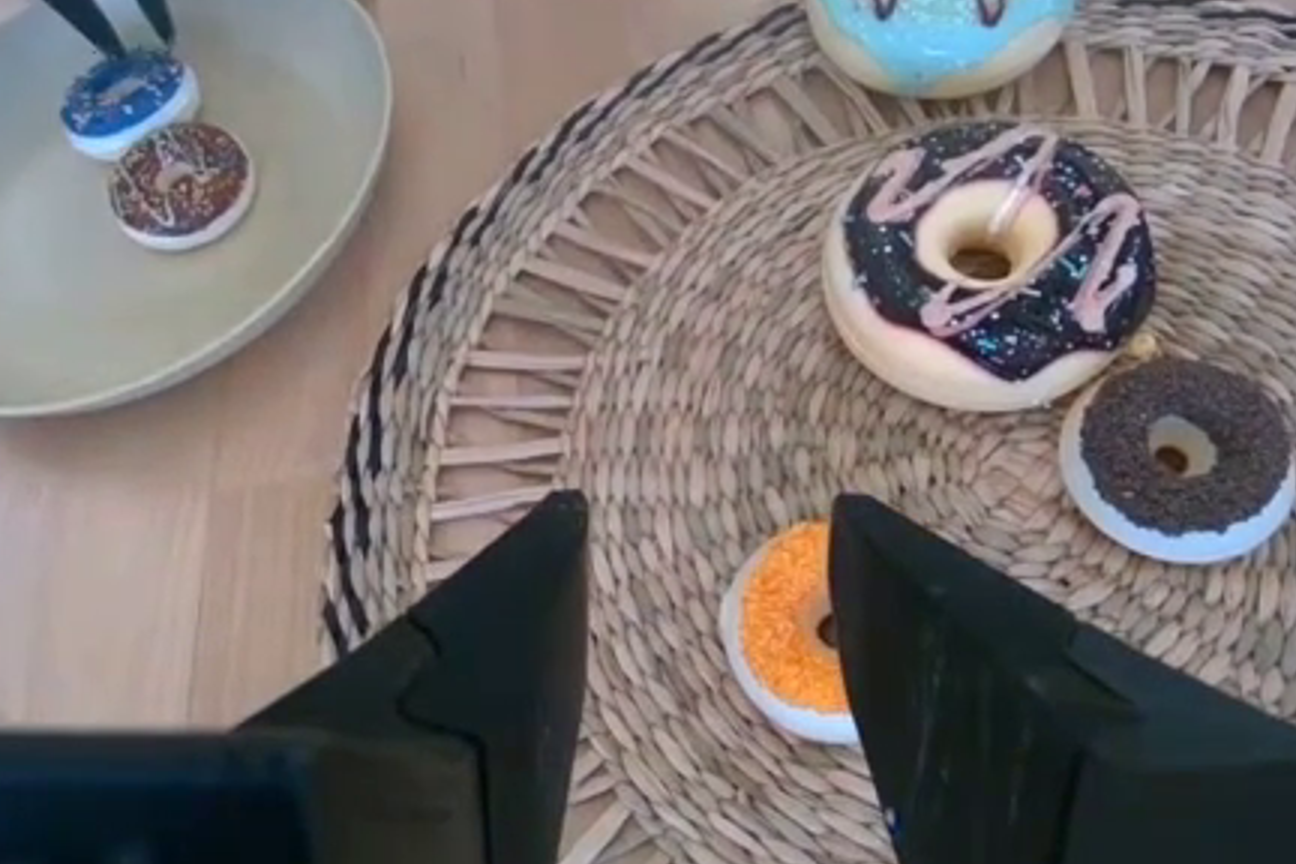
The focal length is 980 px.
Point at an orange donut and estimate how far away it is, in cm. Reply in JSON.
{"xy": [796, 628], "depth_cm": 21.8}
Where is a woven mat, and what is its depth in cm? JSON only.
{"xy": [568, 400], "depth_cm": 27.7}
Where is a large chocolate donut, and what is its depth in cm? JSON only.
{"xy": [985, 256], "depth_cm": 25.1}
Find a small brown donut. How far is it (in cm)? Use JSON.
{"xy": [1180, 454], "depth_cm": 23.3}
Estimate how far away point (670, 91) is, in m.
0.327
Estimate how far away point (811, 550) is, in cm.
22.3
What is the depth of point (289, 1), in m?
0.360
